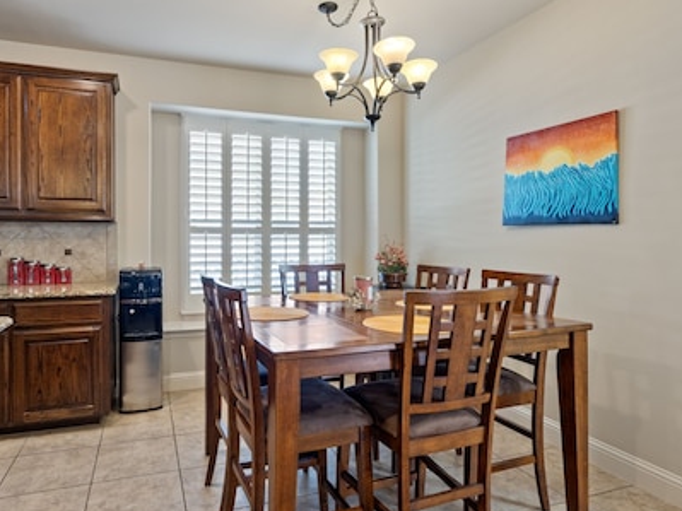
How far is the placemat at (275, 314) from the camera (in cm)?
226.4
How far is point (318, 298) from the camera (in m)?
2.842
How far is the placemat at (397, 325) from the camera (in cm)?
196.4
